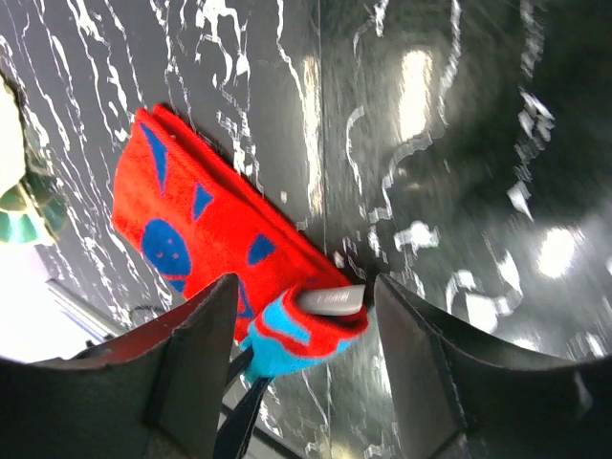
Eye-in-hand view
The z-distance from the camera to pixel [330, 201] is 0.20 m.
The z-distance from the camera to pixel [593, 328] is 0.15 m.
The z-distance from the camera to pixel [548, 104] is 0.13 m.
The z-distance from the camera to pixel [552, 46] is 0.12 m.
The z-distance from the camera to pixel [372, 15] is 0.15 m.
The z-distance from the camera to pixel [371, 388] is 0.26 m.
